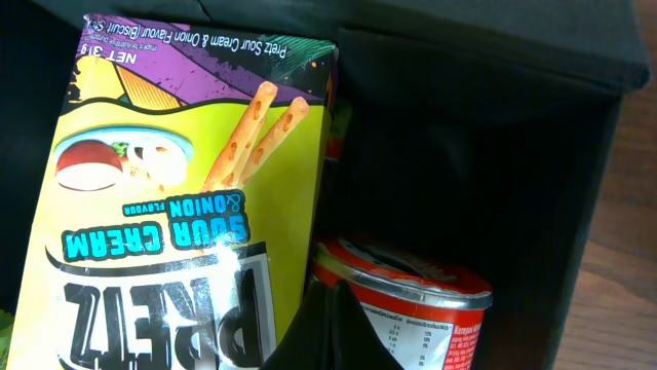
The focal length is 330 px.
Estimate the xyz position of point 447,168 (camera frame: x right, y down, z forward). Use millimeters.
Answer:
(60, -8, 164)

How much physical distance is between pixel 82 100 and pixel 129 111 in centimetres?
1.6

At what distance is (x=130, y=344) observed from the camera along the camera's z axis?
97 mm

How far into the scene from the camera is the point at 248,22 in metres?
0.104

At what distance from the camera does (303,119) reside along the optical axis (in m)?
0.103

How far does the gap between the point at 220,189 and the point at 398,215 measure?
9.4 centimetres

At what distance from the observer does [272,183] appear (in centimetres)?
10.3

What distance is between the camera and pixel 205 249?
100mm

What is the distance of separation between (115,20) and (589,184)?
0.153 m

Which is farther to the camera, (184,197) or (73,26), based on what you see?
(73,26)

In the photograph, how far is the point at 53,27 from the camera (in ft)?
0.428

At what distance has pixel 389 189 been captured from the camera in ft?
0.541

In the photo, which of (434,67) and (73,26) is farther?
(73,26)

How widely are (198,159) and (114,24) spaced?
0.054 metres

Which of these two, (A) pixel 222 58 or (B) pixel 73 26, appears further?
(B) pixel 73 26

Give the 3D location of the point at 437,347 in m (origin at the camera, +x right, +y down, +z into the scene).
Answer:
(0.034, 0.049, 0.099)

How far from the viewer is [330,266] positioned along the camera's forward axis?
0.345ft

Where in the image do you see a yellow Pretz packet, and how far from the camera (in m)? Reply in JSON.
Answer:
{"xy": [176, 206], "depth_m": 0.102}

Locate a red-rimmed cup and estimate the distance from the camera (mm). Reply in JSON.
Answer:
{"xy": [412, 298], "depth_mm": 98}
